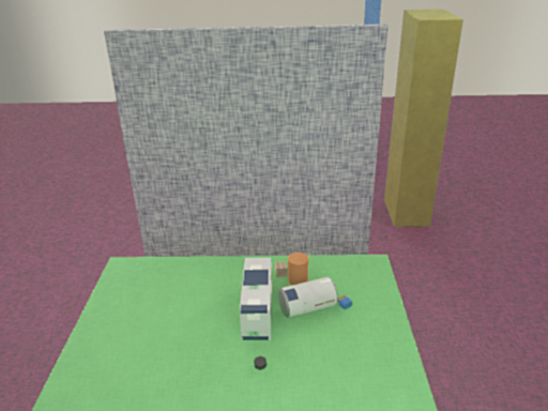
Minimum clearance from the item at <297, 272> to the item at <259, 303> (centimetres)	4.3 cm
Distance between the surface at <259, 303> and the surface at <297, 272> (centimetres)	18.2 cm
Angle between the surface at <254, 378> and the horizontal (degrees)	0 deg
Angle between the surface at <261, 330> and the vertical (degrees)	0 deg
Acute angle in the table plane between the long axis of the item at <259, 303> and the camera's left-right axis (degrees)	89 deg
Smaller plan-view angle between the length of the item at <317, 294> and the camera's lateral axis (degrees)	19 deg
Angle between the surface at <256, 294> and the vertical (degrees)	90 deg
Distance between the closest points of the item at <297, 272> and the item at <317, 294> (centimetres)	4.4 cm
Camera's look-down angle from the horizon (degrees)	30 deg
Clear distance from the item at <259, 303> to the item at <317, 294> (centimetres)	1.7 cm
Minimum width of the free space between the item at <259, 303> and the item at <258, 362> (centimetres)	5.5 cm
